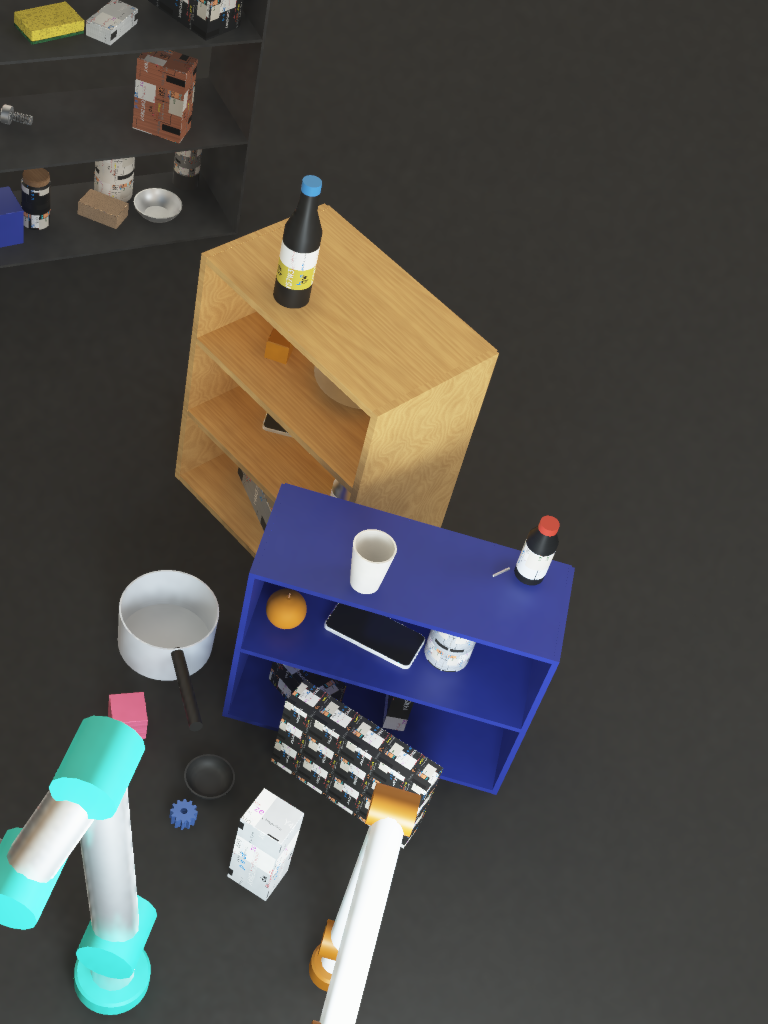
How far is the bottle seen at column 300, row 248 from me, looking through this camera? -> 7.5 ft
Range to the box seen at column 265, row 844? -> 7.2 ft
Compute the depth of the gear seen at column 183, row 814 in camera coordinates. -> 7.7 ft
In this picture, how far from the camera is the cube seen at column 129, row 711? -> 7.9 ft
Give the depth of point column 268, row 325 relative to the camera. -> 8.6 ft
what is distance of point column 308, row 856 to the camera -> 7.8 ft
which one closer to camera, point column 587, row 941 or point column 98, row 32? -> point column 587, row 941
Camera-wise, point column 546, row 364 or point column 575, row 628, which is closer? -> point column 575, row 628
